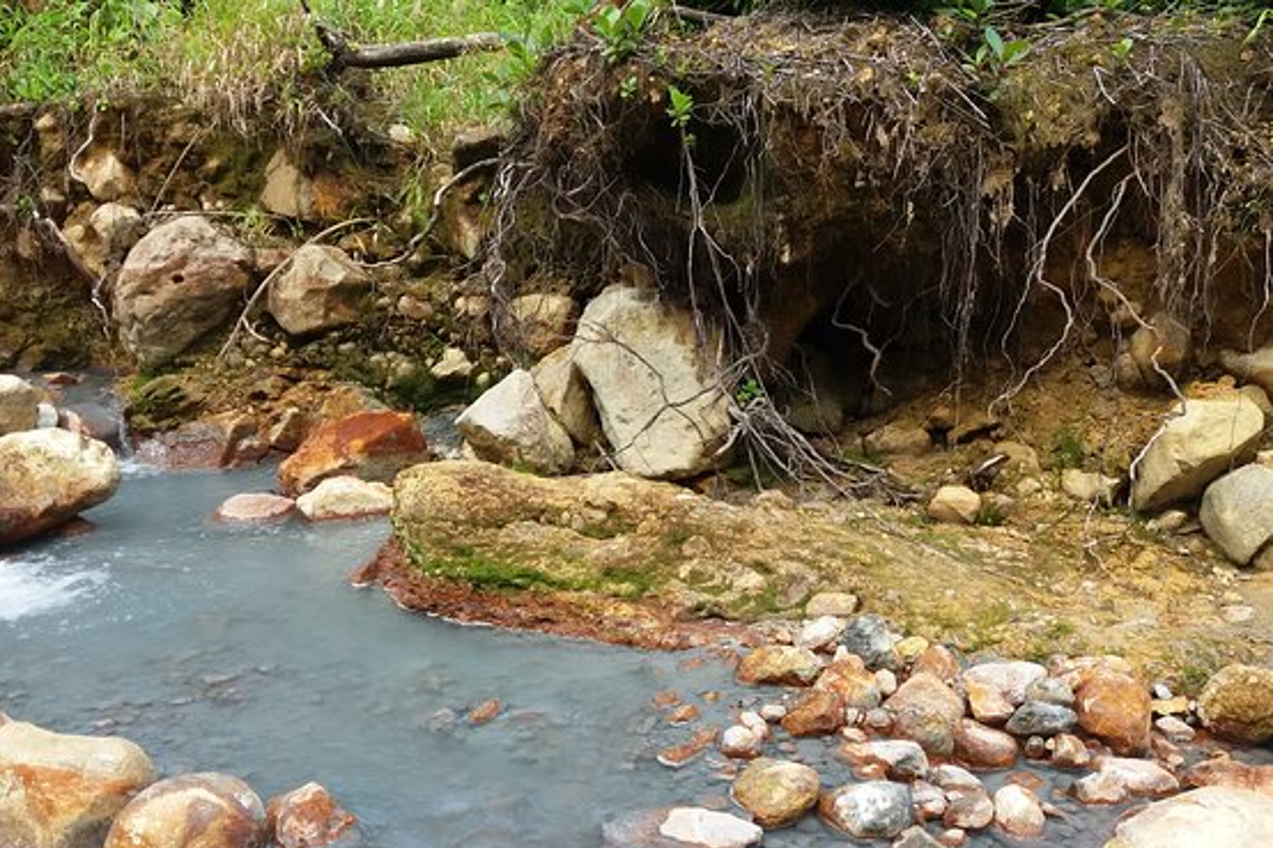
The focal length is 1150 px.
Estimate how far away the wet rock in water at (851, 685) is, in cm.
317.6
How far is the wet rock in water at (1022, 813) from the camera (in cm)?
260.4
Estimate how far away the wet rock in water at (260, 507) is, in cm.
527.0
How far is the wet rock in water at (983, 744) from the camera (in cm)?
288.5
